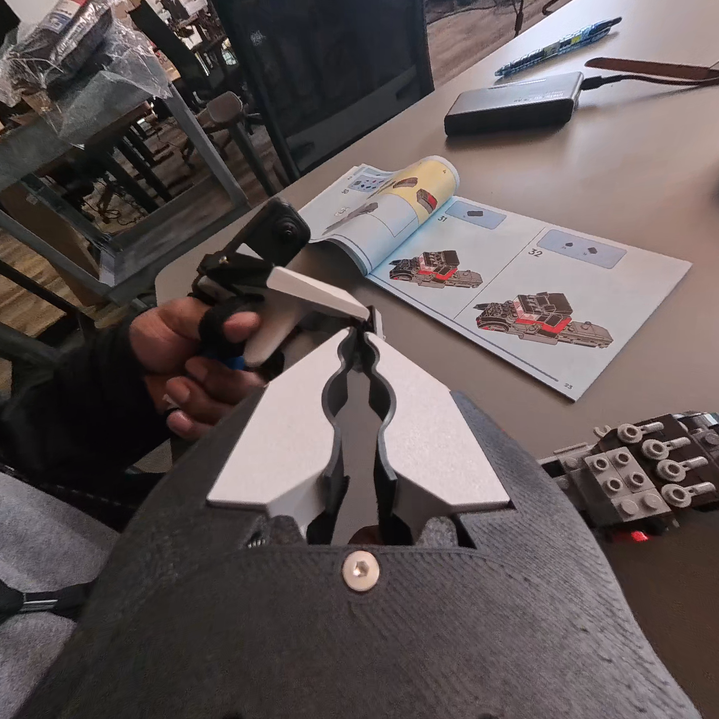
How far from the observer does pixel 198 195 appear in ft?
6.655

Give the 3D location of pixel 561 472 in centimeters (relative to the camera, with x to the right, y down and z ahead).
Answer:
(10.3, 5.8, 15.6)

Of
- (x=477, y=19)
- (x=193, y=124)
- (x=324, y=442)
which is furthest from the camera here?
(x=477, y=19)

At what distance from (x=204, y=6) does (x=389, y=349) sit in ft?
13.825

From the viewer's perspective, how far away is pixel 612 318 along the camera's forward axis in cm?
19.7

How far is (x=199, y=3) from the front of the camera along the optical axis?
8.759 ft

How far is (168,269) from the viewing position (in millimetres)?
437

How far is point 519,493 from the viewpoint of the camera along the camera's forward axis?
67mm

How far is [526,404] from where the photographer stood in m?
0.189

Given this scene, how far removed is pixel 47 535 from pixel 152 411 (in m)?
0.109

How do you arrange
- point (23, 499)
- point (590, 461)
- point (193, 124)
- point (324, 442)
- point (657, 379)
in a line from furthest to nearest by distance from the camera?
point (193, 124) > point (23, 499) > point (657, 379) > point (590, 461) > point (324, 442)

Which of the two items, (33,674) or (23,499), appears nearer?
(33,674)

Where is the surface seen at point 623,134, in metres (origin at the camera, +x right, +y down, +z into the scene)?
(0.239, -0.205, 0.278)

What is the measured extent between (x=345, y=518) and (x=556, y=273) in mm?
227

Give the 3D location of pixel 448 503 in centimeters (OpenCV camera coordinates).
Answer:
(1.9, 3.0, 6.5)

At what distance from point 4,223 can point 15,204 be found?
34.29 inches

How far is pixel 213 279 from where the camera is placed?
20.7cm

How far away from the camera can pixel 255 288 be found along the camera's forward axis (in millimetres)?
187

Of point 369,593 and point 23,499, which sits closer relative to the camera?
point 369,593

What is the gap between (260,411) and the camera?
0.087m

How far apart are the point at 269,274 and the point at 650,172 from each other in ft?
1.021

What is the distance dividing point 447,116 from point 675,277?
29.4 cm
